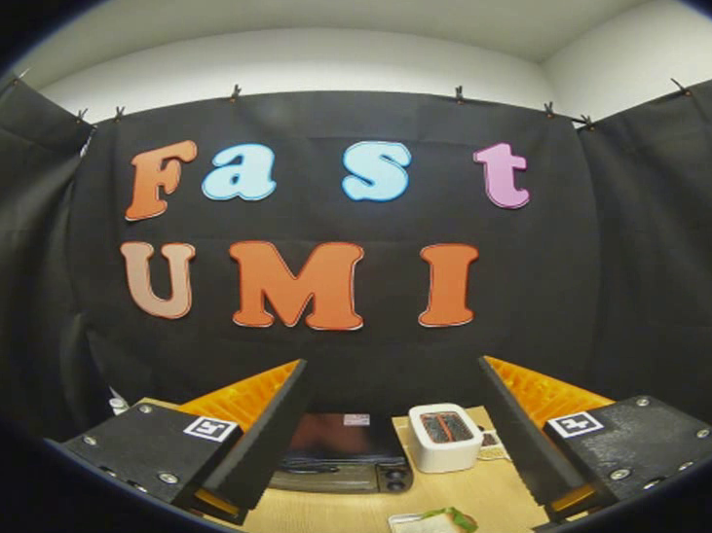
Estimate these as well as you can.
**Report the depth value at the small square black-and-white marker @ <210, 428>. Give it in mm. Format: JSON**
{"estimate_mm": 80}

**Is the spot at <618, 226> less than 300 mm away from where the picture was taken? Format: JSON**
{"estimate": false}

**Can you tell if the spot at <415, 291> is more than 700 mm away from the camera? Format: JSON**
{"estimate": true}

